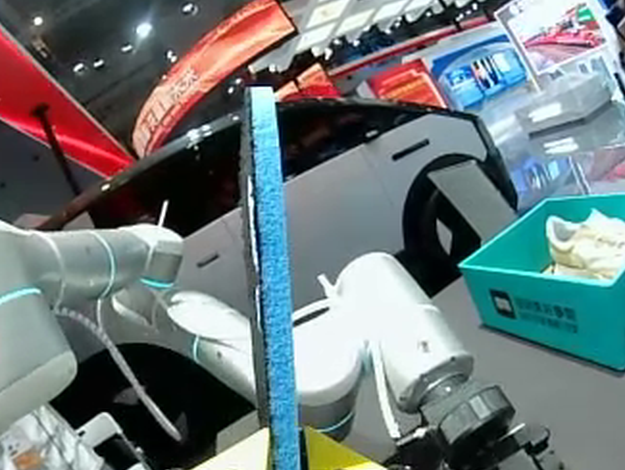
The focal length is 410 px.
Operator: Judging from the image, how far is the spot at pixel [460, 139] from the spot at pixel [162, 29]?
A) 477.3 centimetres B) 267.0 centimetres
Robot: A
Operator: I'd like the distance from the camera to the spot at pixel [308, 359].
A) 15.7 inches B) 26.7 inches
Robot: A
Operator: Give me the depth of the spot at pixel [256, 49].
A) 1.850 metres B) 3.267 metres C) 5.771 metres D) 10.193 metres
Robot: C
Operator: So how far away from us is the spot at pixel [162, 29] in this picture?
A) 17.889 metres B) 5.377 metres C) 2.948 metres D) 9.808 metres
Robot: B
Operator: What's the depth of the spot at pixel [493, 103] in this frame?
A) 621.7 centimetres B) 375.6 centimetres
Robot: A
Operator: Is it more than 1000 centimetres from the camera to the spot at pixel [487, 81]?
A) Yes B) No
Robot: B
